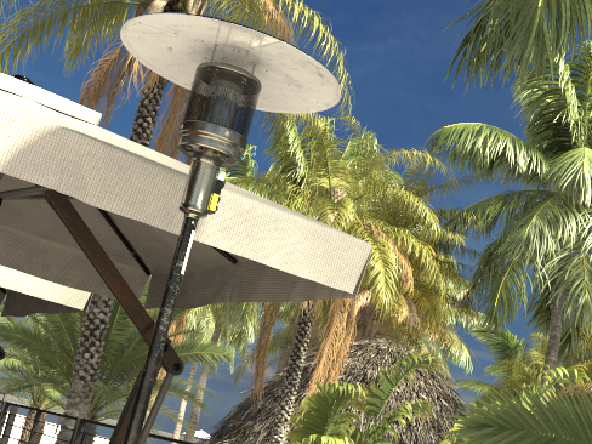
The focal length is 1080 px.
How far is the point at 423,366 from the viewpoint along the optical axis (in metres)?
14.7

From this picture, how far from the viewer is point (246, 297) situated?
4.99 metres

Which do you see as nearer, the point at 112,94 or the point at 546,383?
the point at 546,383

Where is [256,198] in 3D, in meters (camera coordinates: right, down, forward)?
(-0.15, -0.09, 4.15)

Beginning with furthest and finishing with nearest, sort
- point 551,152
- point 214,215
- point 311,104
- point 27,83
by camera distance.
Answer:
1. point 551,152
2. point 27,83
3. point 214,215
4. point 311,104

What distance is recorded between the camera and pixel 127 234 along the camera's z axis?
5.78 metres

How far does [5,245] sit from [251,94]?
2.94 meters

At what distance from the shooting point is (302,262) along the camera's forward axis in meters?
3.99

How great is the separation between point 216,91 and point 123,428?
2.07 meters

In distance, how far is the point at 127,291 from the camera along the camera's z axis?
4894 millimetres

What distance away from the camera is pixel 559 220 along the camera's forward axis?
26597 mm

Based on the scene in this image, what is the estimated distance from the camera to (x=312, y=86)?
3.45 metres

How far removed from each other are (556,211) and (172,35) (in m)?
24.7

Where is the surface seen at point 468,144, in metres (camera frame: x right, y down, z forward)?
(4.48, -2.00, 27.79)

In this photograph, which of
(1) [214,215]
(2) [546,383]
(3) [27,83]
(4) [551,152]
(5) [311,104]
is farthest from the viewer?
(4) [551,152]

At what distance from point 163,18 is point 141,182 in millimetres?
695

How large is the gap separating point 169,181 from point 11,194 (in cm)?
114

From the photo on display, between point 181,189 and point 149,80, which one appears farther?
point 149,80

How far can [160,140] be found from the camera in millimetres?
17726

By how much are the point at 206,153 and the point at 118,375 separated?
16920mm

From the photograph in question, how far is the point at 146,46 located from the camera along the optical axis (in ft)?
11.4

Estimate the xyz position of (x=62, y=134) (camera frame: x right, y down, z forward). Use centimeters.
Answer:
(-76, -28, 361)

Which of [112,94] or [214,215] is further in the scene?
[112,94]
